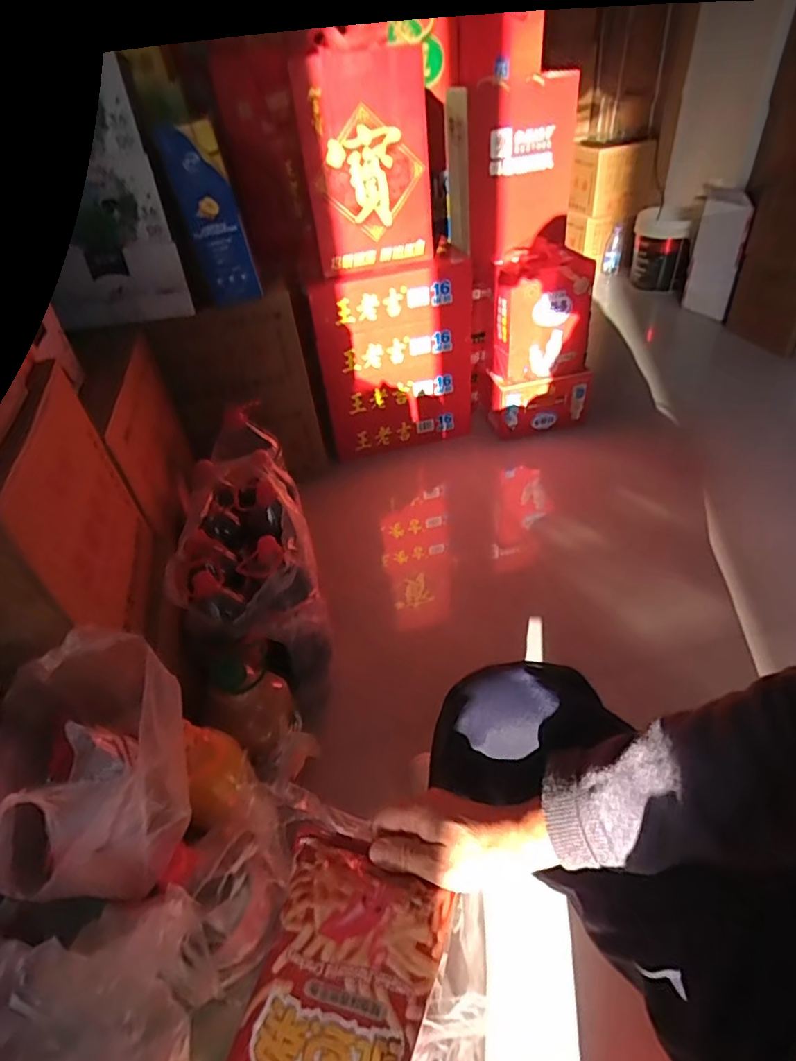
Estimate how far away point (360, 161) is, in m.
1.142
